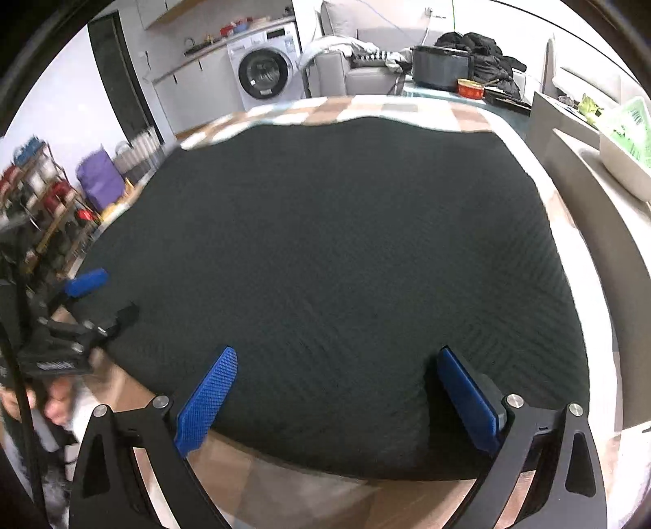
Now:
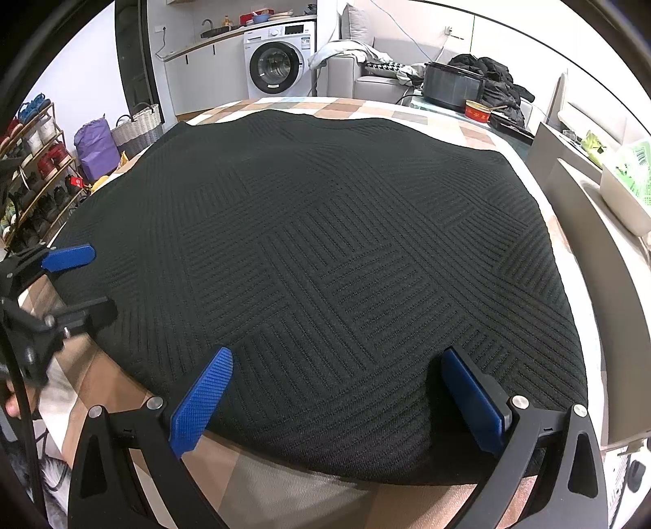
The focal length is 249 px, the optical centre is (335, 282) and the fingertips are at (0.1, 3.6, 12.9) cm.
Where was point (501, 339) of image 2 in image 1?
[495, 333]
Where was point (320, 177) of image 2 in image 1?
[314, 184]
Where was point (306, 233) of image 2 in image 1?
[304, 245]
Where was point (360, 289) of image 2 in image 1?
[355, 293]
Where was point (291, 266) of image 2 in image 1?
[291, 279]
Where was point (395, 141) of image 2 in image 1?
[384, 137]
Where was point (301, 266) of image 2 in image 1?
[300, 278]
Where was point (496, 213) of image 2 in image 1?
[489, 198]
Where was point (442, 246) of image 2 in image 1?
[434, 240]
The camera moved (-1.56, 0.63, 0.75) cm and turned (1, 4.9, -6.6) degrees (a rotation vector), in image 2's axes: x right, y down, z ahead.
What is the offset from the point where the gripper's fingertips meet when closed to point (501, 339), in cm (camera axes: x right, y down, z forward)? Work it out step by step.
Same point in image 1: (495, 333)
Lens distortion: too large to triangulate
Depth by eye ≈ 11.2 cm
Right of the camera ≈ 9.1 cm
Down from the camera ≈ 3.2 cm
Offset = (right, down, depth) - fingertips = (9.1, 3.2, 11.2) - (0.1, 3.6, 12.9) = (9.0, -0.4, -1.7) cm
Would closing now pinch that exact spot? no
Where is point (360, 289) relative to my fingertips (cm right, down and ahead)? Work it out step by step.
Same point in image 1: (355, 293)
Lens distortion: small
Corrected for the turn = (355, 293) rotated by (-1, -4.9, 6.6) degrees = (332, 298)
Parallax in x = 332 - 360 = -28 px
Pixels from centre = 332 - 335 = -3 px
Depth = (focal length · move right - pixels from centre · move ahead) / parallax = (249 · (-1.56) - (-3) · 0.75) / (-28) = (-388.44 - (-2.25)) / (-28) = -386.19 / (-28) = 13.8 cm
Right of the camera = (x - centre x) · depth / focal length = (360 - 335) · 13.8 / 249 = 1.4 cm
Down from the camera = (y - centre y) · depth / focal length = (289 - 282) · 13.8 / 249 = 0.4 cm
Offset = (right, down, depth) - fingertips = (1.4, 0.4, 13.8) - (0.1, 3.6, 12.9) = (1.3, -3.2, 0.9) cm
Would closing now pinch that exact spot? no
